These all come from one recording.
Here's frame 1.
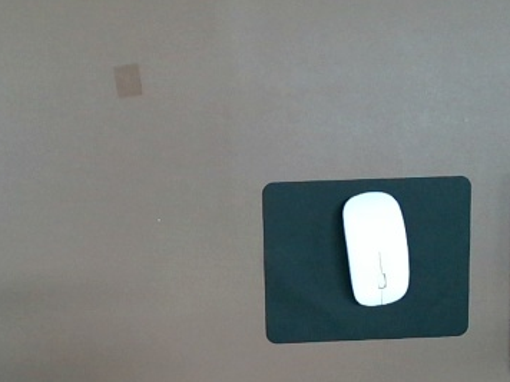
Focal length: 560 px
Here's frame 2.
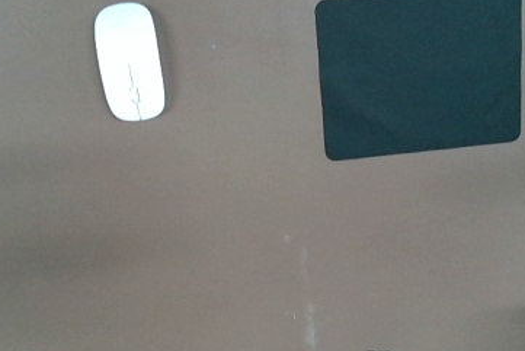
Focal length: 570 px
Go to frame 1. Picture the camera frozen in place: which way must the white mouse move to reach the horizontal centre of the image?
left
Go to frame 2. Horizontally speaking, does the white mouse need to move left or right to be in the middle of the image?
right
